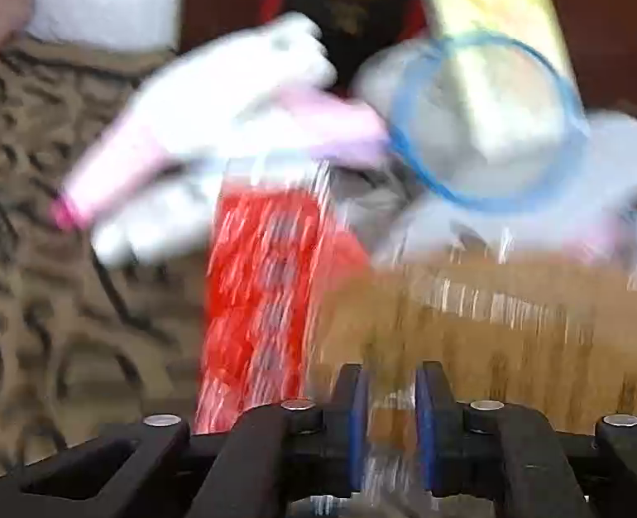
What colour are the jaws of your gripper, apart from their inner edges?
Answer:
They are black.
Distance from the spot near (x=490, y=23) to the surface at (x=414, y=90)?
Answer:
0.057 m
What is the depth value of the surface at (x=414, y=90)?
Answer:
0.318 m
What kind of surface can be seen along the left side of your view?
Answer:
A brown patterned fabric
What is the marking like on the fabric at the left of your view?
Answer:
Dark curving lines and swirls
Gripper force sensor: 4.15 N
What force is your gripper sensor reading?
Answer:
4.15 N
